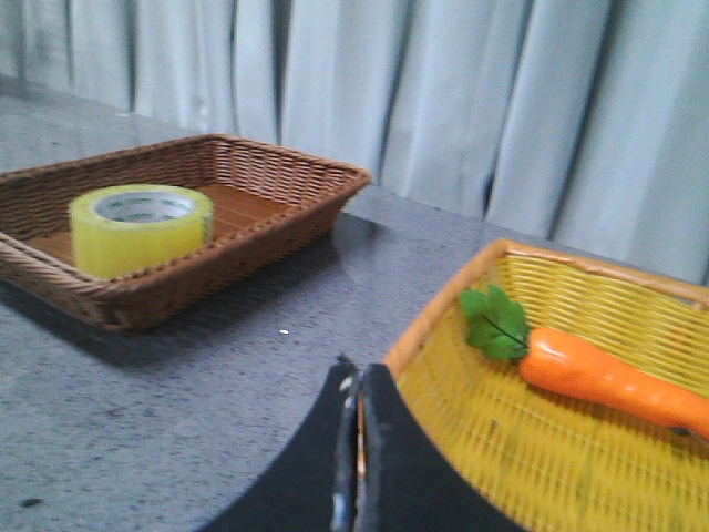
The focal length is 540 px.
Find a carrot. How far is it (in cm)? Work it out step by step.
Location: (559, 362)
Opposite edges: (569, 395), (596, 345)
Size in the image = √((596 - 569)² + (395 - 345)²) = 57 px
Actual size ≈ 3.6 cm
Distance = focal length × actual size / size in the image = 540 × 3.6 / 57 = 34.1 cm
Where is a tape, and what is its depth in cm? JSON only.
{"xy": [129, 227], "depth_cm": 40.6}
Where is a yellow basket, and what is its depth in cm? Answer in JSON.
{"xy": [565, 464], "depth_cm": 31.0}
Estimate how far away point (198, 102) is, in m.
0.887
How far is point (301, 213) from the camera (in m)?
0.466
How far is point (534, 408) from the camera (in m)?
0.352
